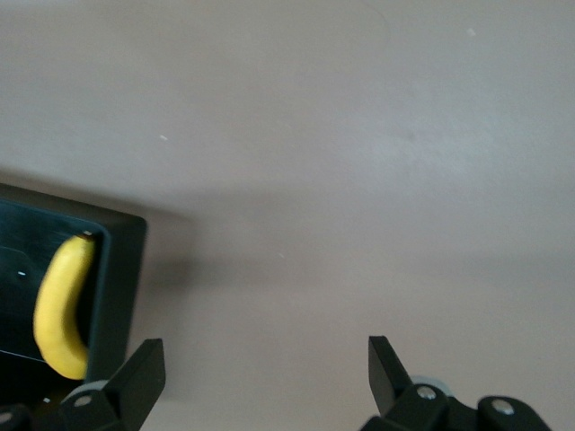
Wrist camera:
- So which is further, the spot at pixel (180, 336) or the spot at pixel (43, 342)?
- the spot at pixel (180, 336)
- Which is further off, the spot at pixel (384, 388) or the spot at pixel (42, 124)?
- the spot at pixel (42, 124)
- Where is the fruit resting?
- The banana is in the black container on the left.
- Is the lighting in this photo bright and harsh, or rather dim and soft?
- Rather dim and soft
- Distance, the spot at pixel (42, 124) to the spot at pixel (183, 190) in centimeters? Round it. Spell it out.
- nineteen centimetres
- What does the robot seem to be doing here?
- Possibly picking up or placing a banana
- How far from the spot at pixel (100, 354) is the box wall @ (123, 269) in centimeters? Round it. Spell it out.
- nine centimetres
